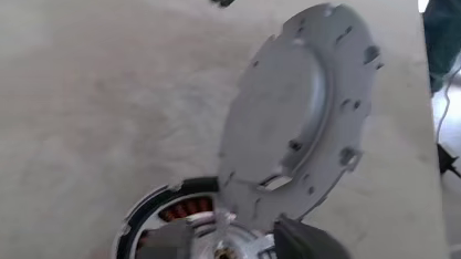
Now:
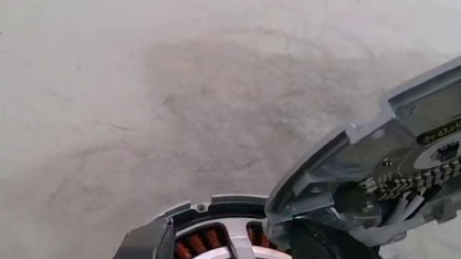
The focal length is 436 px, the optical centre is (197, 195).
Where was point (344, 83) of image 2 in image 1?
[238, 54]
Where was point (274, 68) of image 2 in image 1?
[181, 45]
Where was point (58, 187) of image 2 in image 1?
[20, 166]
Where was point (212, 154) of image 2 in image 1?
[138, 126]
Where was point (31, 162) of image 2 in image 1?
out of view
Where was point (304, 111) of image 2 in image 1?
[208, 82]
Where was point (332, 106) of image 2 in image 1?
[229, 76]
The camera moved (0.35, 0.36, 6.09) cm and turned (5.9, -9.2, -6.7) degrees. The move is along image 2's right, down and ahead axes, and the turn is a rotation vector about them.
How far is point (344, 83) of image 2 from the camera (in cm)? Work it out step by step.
Match in image 1: (238, 54)
Lens distortion: small
Corrected for the turn = (238, 54) rotated by (-5.9, 9.2, 6.7) degrees = (322, 108)
Parallax in y = 108 − 83 = 25 px
Pixels from centre = 108 − 195 = -87 px
Depth = (focal length × move down − pixels from centre × move ahead) / parallax = (436 × 0.36 − (-87) × 6.09) / 25 = (156.96 − (-529.83)) / 25 = 686.79 / 25 = 27.5 cm
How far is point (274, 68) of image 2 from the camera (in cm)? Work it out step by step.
Match in image 1: (181, 45)
Lens distortion: small
Corrected for the turn = (181, 45) rotated by (-5.9, 9.2, 6.7) degrees = (265, 96)
Parallax in y = 96 − 68 = 28 px
Pixels from centre = 96 − 195 = -99 px
Depth = (focal length × move down − pixels from centre × move ahead) / parallax = (436 × 0.36 − (-99) × 6.09) / 28 = (156.96 − (-602.91)) / 28 = 759.87 / 28 = 27.1 cm
